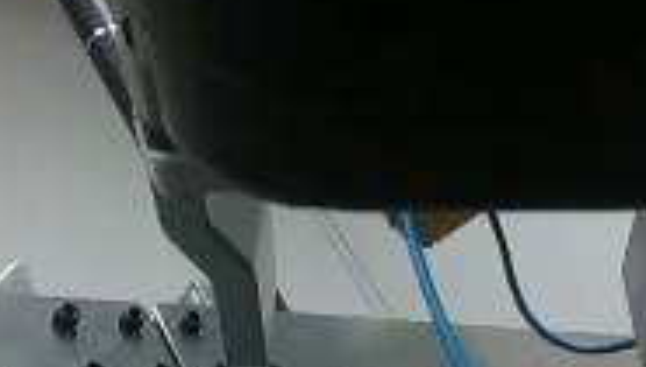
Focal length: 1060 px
Query: I'd like to know how much farther point (487, 232) is than point (183, 337) from where the camera is. [centimeters] Use a full sentence.
Result: The depth gap between point (183, 337) and the farther point (487, 232) is 135 cm.
Query: Point (323, 232) vs point (347, 162), which is nearer the lens? Use a full sentence.
Result: Of point (323, 232) and point (347, 162), the lower depth value goes to point (347, 162).
Query: Out of point (15, 326) and point (466, 131), which is closer in? Use a full sentence.
Result: Comparing how far point (15, 326) and point (466, 131) are from the camera, the nearer is point (466, 131).
Query: What is the distance between the camera and point (274, 71) (centimeters)? Use a full sentence.
Result: From the look of it, point (274, 71) is 8 cm from the camera.
Query: If you measured straight from point (487, 232) to point (323, 232) with a ruler, what would you get (centimeters)? Use a full sentence.
Result: Point (323, 232) lies at a distance from point (487, 232) of about 37 cm.
Query: I'm wondering how far point (466, 131) is from point (183, 337). [centimeters] Use a full sentence.
Result: A string stretched from point (183, 337) to point (466, 131) would measure 37 cm.
Query: Any idea how far point (274, 71) is from point (347, 162) (centimeters)? Use a full sentence.
Result: Measured in 3D, the distance from point (274, 71) to point (347, 162) is 1 cm.
